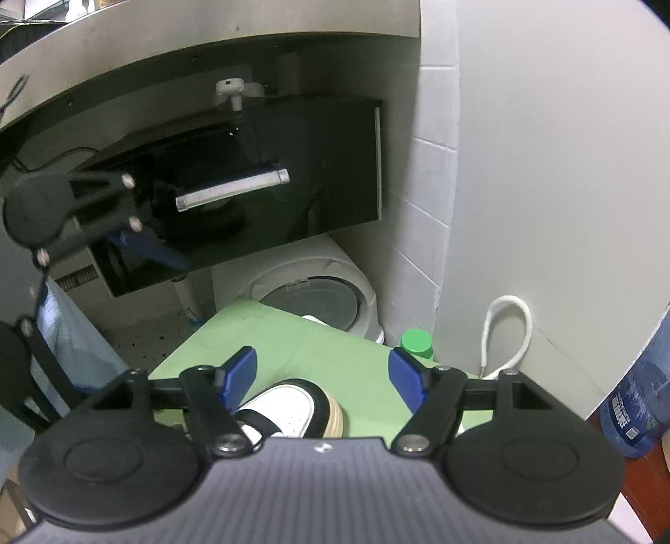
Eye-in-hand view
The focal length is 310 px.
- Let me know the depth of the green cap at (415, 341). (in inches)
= 17.3
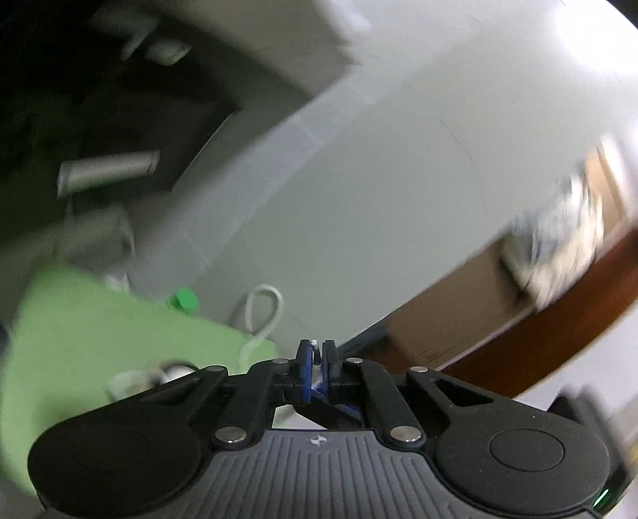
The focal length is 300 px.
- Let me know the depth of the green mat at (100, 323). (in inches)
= 12.5
